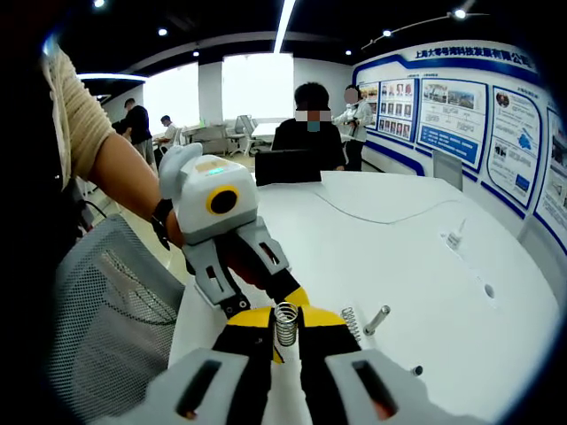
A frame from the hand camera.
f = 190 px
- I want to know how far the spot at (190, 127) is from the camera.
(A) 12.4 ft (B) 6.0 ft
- (A) 12.4 ft
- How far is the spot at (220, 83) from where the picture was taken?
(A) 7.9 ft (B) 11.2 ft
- (B) 11.2 ft
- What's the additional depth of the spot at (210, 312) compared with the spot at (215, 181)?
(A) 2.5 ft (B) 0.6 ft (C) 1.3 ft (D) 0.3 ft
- (D) 0.3 ft
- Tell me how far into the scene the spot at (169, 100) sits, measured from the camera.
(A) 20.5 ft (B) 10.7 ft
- (B) 10.7 ft
